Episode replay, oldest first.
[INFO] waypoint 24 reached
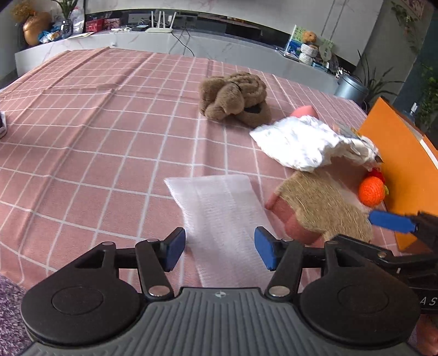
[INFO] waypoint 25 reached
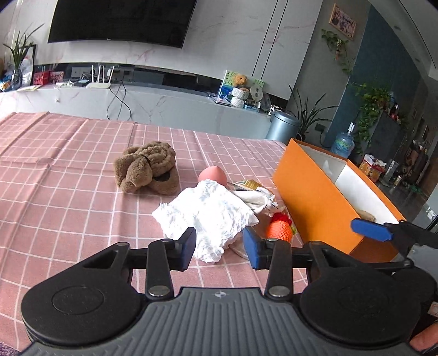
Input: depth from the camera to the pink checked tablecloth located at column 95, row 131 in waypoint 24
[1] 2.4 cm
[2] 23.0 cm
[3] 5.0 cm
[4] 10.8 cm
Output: 2
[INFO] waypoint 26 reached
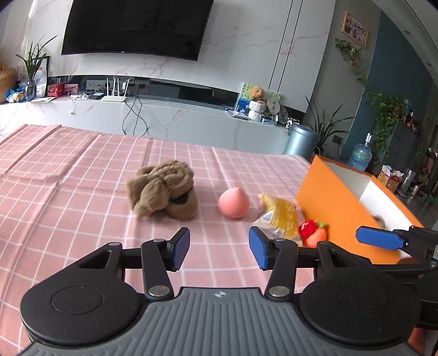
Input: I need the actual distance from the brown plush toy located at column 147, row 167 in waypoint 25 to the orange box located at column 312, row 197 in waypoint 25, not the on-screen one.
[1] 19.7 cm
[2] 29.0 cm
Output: 2
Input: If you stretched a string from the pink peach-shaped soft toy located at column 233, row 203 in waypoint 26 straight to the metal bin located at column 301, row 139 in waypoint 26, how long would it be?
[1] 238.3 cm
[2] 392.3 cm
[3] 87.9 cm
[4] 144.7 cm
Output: 4
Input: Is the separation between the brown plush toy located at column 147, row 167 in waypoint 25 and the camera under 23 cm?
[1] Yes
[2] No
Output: 2
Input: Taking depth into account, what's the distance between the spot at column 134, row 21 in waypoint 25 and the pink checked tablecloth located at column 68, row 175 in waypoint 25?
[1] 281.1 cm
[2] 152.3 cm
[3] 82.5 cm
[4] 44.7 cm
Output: 2
